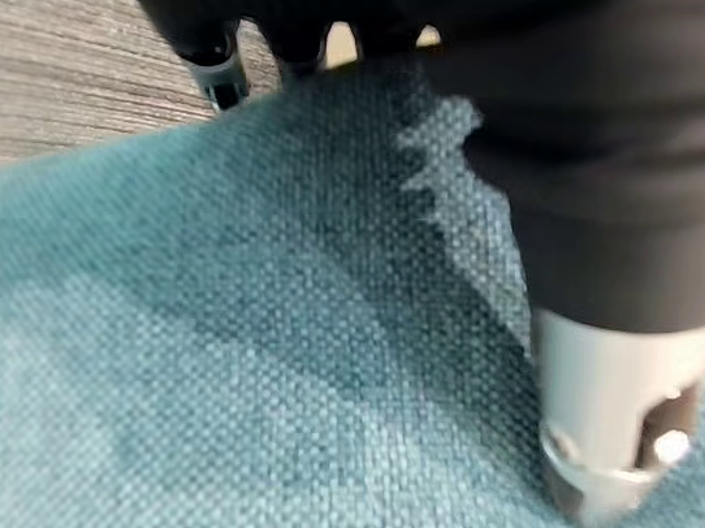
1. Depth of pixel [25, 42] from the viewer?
approx. 48.5cm
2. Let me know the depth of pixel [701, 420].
approx. 9.1cm
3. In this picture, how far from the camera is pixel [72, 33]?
approx. 51.4cm
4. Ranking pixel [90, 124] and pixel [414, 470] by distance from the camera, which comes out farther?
pixel [90, 124]
